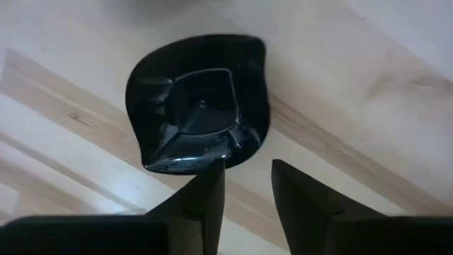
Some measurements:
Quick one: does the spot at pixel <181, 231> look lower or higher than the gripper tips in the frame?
Lower.
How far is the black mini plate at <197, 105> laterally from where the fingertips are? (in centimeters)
2.8 centimeters to the left.
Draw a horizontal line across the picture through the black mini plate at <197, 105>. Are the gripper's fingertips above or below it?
Below.
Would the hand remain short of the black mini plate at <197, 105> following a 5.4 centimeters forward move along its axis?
No.
